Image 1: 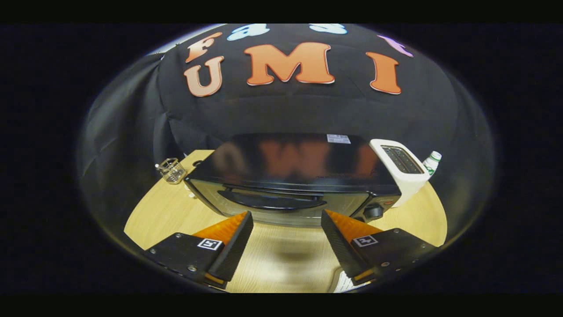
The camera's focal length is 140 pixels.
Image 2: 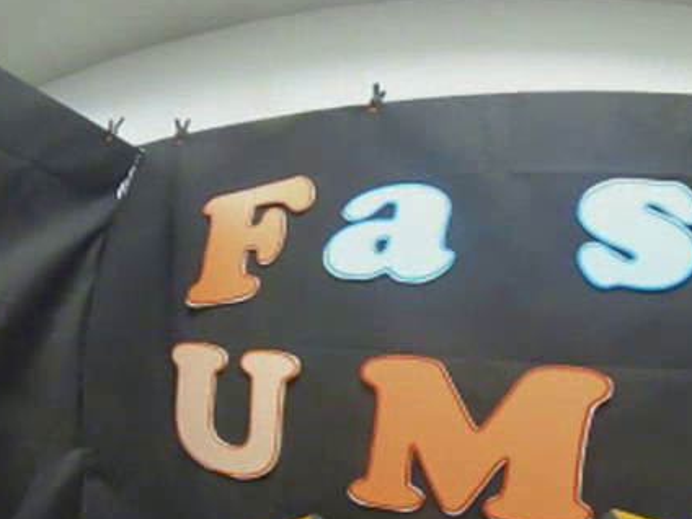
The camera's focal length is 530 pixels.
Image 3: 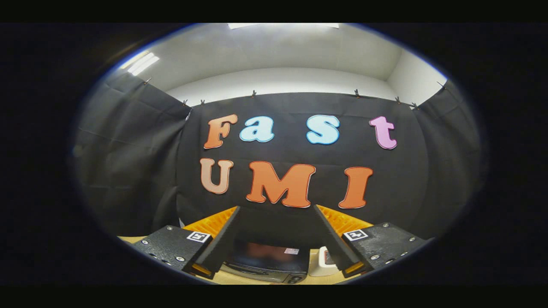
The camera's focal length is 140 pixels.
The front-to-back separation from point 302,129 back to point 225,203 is 132 mm.
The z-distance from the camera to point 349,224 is 74 mm.
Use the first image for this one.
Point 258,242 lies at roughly 238 mm from the camera.
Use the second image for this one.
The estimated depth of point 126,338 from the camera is 902 mm.
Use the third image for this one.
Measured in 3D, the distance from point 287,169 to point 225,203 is 386 mm.
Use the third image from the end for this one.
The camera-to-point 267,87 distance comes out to 459 mm.
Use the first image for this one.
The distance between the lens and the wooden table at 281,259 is 201 mm.
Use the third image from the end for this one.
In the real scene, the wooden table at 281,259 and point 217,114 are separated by 646 mm, point to point.
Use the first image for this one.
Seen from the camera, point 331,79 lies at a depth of 339 mm.
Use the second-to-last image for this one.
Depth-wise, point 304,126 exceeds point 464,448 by 293 mm.
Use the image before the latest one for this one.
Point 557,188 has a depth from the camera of 618 mm.
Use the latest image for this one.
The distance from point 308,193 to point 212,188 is 534 mm.
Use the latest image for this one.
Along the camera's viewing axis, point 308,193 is 528 mm out.
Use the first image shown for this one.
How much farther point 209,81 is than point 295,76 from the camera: 119 mm.
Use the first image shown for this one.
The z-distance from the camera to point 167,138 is 765 mm.
